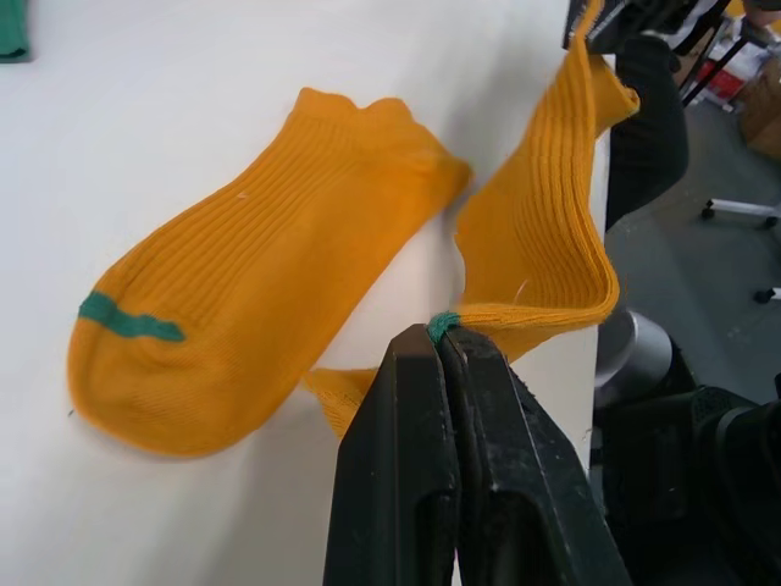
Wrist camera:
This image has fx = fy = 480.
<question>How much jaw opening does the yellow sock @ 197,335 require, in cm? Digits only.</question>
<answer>8</answer>
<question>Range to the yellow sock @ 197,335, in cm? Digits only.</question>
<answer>16</answer>
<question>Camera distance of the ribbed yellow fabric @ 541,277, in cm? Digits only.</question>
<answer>14</answer>
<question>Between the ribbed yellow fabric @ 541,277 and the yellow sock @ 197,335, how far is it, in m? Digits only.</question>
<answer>0.11</answer>
